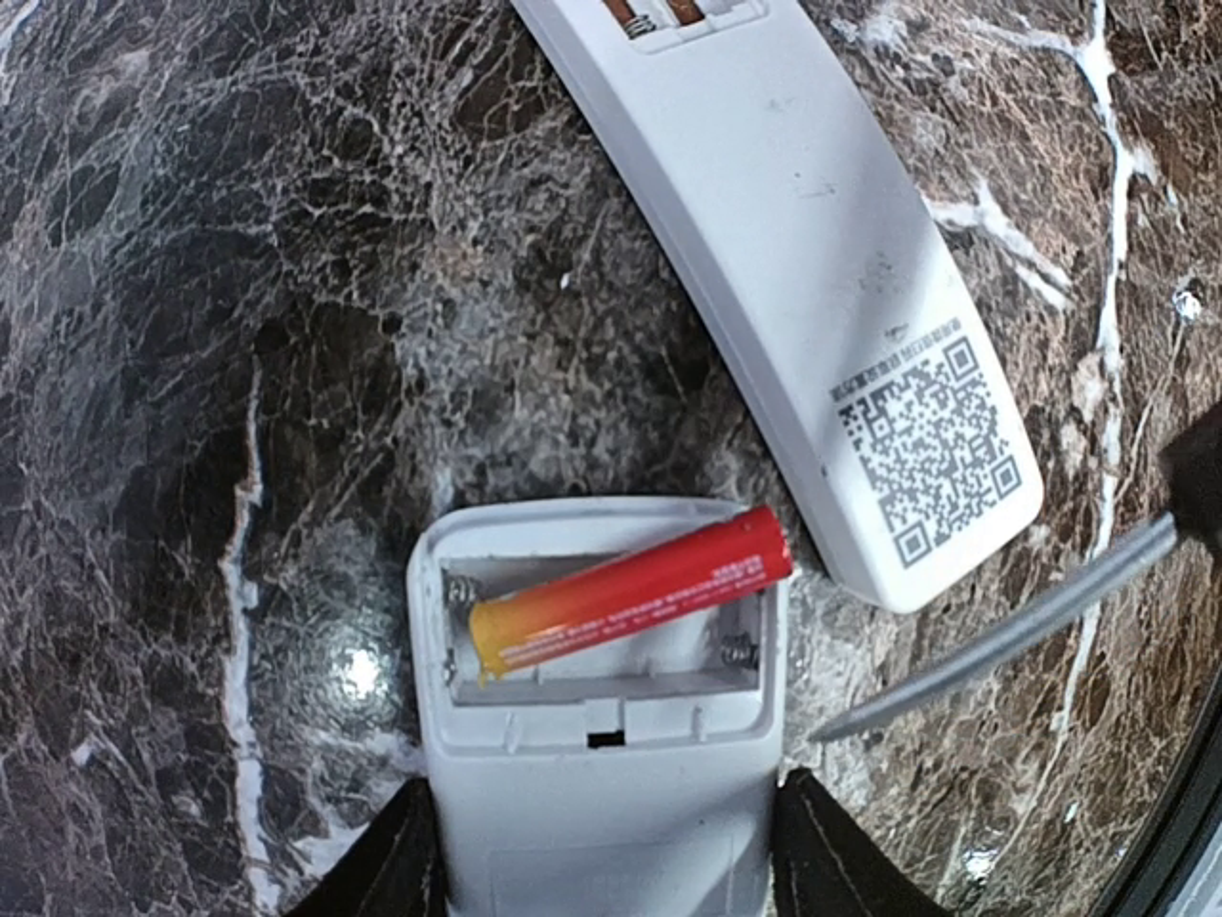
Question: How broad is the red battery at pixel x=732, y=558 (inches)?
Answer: Roughly 0.4 in

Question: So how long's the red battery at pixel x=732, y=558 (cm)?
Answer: Roughly 4.4 cm

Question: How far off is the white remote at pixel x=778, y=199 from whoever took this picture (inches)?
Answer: Roughly 3.2 in

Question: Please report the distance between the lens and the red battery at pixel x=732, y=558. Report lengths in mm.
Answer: Roughly 82 mm

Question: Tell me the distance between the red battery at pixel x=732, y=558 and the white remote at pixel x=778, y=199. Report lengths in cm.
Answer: Roughly 4.8 cm

